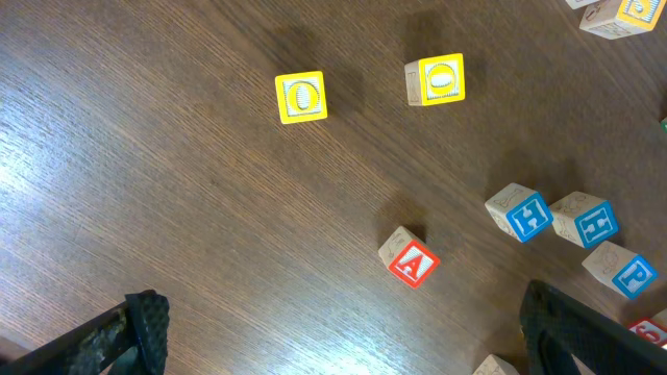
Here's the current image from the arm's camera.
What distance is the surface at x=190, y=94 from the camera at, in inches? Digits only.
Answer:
9.3
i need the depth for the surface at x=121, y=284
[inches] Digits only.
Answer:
10.5
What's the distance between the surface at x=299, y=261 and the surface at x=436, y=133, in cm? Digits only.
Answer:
14.9
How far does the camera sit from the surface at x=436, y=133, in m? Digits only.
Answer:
0.262
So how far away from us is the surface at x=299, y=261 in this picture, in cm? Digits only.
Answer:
27.6
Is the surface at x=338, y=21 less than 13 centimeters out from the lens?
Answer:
No
